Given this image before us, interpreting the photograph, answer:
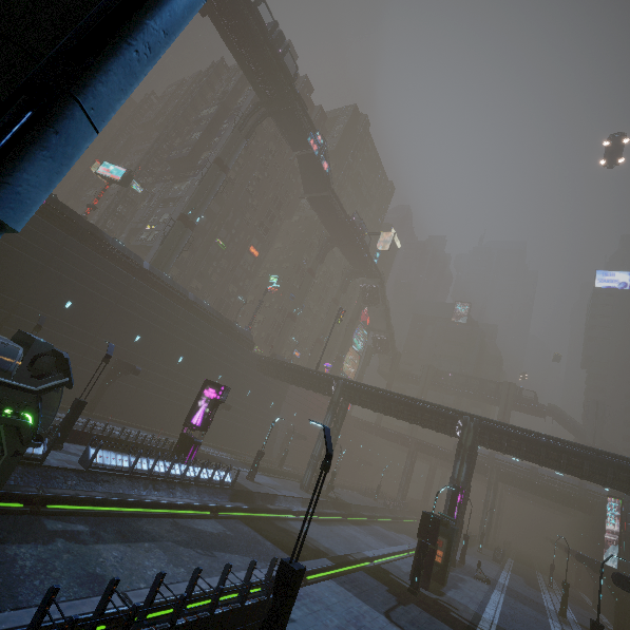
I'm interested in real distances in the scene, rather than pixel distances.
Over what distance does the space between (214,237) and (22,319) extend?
1101 inches

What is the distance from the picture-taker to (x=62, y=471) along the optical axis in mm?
14874

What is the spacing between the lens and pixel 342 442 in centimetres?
6959

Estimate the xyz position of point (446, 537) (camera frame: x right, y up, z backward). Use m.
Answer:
(8.81, -14.92, -23.34)

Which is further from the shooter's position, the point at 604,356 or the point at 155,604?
the point at 604,356

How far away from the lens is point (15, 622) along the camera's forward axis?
7045 mm

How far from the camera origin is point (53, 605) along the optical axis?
25.9 feet

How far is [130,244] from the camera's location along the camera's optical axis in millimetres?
49297

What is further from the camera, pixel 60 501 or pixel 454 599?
pixel 454 599

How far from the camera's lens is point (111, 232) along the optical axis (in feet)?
163

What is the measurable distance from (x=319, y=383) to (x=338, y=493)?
53.9 feet

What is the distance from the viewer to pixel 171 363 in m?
35.1

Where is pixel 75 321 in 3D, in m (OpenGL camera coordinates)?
(-19.74, -0.49, -27.30)

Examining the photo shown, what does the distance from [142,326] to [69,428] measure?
634 inches

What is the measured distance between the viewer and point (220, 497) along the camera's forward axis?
22.6 metres

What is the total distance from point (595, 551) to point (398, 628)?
50.1 meters

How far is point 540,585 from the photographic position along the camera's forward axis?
40.6 metres

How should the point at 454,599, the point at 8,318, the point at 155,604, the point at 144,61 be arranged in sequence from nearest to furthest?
the point at 144,61 < the point at 155,604 < the point at 454,599 < the point at 8,318

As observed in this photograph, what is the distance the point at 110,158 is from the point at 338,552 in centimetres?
7882

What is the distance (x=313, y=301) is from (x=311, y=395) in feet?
76.6

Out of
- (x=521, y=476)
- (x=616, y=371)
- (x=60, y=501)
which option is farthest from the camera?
(x=616, y=371)

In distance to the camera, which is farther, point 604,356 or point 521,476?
point 604,356

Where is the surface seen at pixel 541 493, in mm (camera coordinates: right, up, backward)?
(34847, -27390, -53708)
